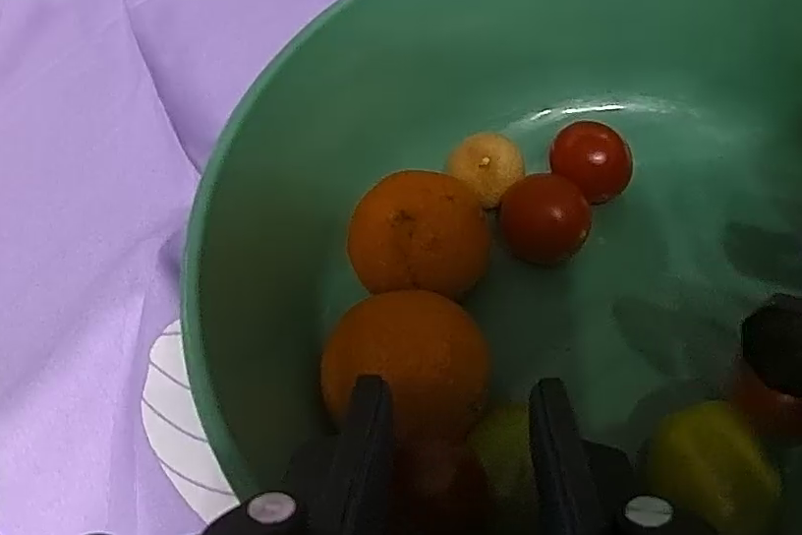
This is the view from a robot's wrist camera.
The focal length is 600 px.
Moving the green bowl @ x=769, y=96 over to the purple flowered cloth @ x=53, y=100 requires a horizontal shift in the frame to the left.
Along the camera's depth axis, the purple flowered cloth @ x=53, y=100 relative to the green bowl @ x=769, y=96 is farther.
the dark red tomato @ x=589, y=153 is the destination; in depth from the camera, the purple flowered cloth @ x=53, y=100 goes closer
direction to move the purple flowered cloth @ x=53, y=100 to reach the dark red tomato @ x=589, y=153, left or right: right
